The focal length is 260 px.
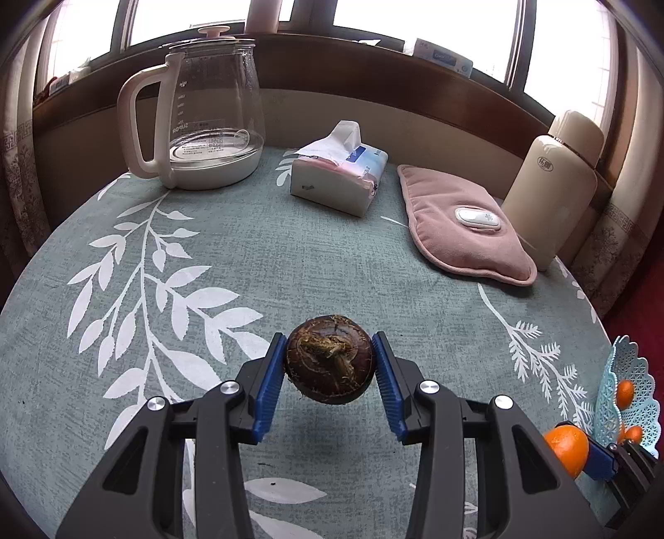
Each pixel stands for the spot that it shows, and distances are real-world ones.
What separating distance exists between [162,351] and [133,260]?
96mm

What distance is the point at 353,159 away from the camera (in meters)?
0.270

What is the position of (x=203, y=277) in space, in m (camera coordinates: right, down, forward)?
(-0.096, 0.003, 0.178)

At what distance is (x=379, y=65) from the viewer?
13.23 inches

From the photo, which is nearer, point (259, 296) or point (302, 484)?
point (302, 484)

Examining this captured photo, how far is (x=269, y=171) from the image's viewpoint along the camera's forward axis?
1.075 ft

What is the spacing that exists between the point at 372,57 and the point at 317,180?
30.1 centimetres

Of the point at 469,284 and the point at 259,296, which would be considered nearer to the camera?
the point at 259,296

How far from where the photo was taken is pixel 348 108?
0.398 m

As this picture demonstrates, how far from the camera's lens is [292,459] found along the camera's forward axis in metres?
0.107

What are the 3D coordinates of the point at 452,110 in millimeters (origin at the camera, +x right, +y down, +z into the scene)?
(241, -320, 385)

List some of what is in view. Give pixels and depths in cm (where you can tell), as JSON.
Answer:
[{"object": "glass kettle", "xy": [208, 116]}, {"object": "dark brown round fruit", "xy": [331, 359], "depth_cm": 10.1}, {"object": "cream thermos", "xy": [552, 178]}, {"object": "tissue pack", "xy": [338, 176], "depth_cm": 25.5}, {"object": "orange", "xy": [567, 450]}, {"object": "basket", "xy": [635, 398]}]

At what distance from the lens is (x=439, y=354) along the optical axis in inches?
6.61

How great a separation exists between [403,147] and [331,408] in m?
0.475

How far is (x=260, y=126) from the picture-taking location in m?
0.292

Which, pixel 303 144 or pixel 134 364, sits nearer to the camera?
pixel 134 364

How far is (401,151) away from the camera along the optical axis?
1.481ft

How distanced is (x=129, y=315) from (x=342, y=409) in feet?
0.518
